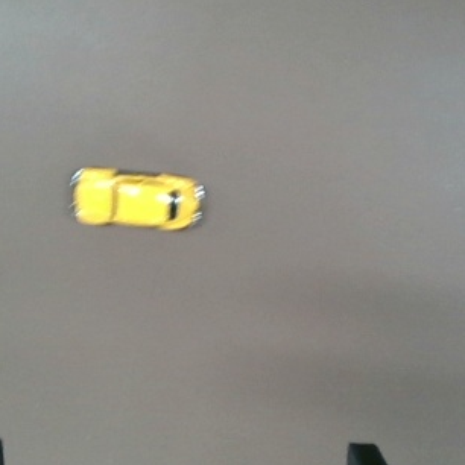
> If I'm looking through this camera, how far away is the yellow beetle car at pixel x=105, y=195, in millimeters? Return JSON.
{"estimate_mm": 495}
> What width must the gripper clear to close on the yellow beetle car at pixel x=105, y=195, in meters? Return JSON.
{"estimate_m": 0.047}
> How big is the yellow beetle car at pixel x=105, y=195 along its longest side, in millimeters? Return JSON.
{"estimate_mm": 110}
